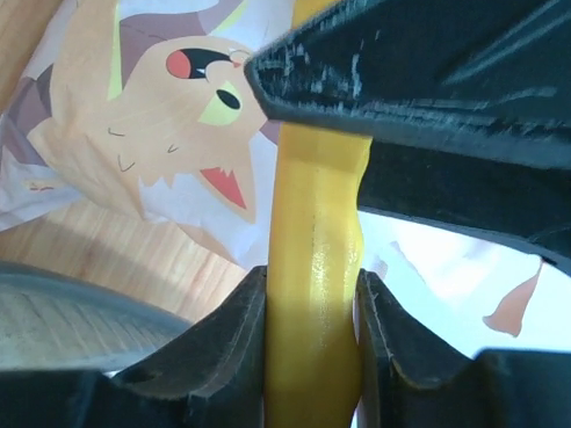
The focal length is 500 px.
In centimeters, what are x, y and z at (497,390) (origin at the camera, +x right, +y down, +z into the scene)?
(1.5, 1.3, 3.5)

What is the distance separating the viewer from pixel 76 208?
362 millimetres

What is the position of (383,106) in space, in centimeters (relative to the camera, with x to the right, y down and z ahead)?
(1.7, -1.8, 8.4)

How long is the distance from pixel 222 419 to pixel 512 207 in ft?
0.350

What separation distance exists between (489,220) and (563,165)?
62 millimetres

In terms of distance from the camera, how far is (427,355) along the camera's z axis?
0.268 ft

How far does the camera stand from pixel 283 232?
116 millimetres

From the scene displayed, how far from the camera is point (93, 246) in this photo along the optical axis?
15.34 inches

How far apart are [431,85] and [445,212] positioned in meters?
0.067

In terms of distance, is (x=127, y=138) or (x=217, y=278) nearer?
(x=127, y=138)

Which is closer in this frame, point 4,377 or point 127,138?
point 4,377

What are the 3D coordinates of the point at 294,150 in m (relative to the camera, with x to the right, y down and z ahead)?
(0.002, -0.015, 0.119)

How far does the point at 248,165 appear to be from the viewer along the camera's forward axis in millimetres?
238

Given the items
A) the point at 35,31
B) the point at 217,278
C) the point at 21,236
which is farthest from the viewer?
the point at 217,278

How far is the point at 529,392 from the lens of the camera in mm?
33

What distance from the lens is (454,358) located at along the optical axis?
0.262 ft

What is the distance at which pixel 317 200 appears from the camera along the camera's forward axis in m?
0.116

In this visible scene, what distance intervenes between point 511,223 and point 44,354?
219 mm

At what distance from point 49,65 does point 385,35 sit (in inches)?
8.56

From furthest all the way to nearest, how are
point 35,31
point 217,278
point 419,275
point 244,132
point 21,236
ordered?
point 217,278
point 21,236
point 35,31
point 419,275
point 244,132

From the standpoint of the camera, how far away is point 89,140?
0.246 metres

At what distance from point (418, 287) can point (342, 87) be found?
0.202 meters

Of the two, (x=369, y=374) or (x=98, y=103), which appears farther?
(x=98, y=103)
